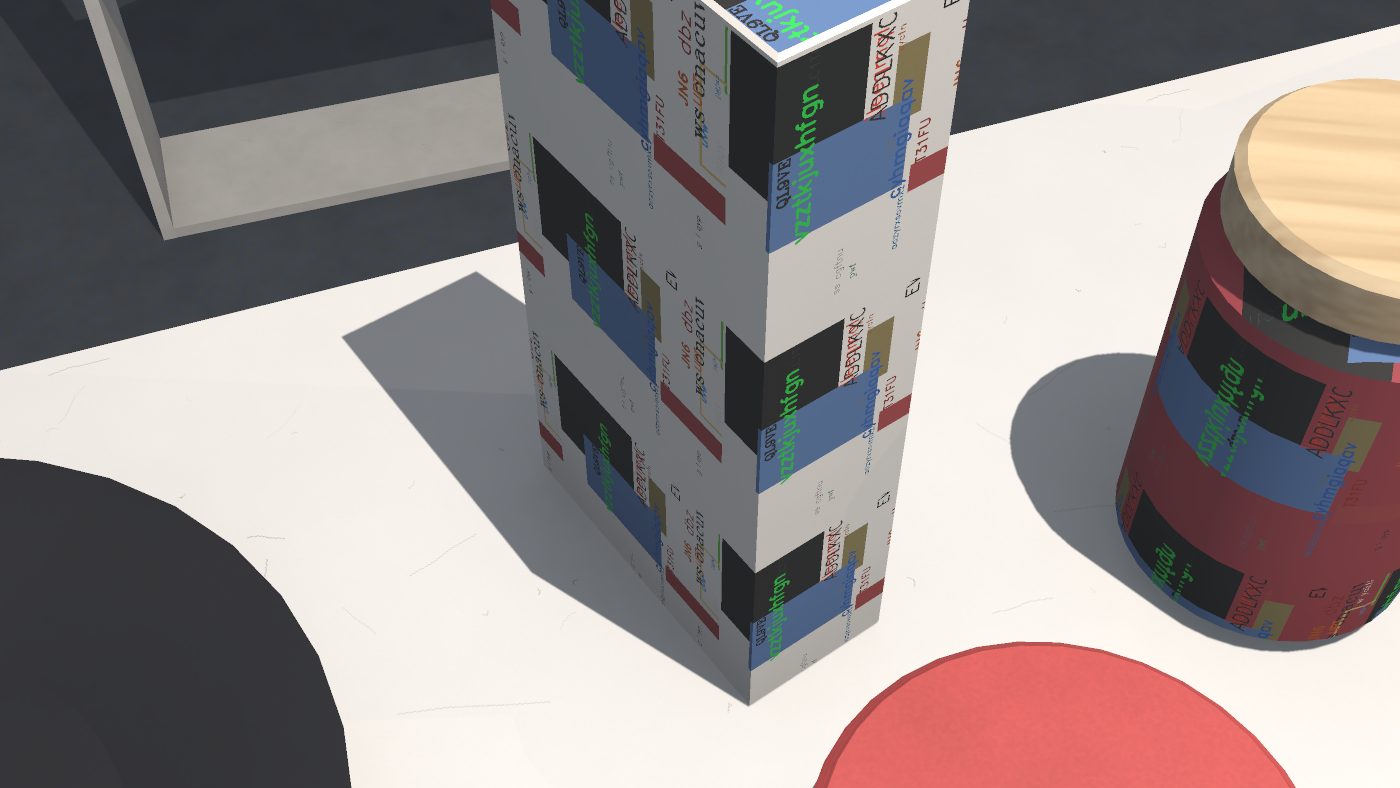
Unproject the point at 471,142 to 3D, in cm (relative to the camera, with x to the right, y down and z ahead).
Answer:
(-25.4, -27.9, 184.0)

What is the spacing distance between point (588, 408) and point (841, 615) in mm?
71

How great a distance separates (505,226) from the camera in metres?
1.77

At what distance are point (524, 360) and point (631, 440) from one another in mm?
90

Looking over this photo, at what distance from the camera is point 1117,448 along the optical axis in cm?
40.9

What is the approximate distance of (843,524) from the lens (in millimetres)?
333

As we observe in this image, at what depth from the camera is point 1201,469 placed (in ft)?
1.12

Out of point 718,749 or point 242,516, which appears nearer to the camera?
point 718,749

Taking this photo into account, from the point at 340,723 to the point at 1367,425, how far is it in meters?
0.21

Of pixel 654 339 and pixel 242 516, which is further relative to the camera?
pixel 242 516

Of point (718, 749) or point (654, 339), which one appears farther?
point (718, 749)

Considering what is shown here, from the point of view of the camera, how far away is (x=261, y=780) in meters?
0.34

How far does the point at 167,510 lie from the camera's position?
0.38m

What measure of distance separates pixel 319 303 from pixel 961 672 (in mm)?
248

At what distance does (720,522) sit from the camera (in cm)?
32.6

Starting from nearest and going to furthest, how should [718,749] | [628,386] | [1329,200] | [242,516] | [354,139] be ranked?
[1329,200], [628,386], [718,749], [242,516], [354,139]

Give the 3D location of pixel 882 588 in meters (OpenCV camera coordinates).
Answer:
(0.040, 0.043, 0.365)

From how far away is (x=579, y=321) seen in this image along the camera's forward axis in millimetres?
339

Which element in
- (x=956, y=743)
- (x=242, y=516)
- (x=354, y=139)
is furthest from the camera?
(x=354, y=139)

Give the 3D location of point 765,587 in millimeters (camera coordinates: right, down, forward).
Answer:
(13, 38, 329)

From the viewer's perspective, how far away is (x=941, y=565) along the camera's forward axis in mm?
386

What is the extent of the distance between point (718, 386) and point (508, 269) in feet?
0.55

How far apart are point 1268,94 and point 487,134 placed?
1.43m
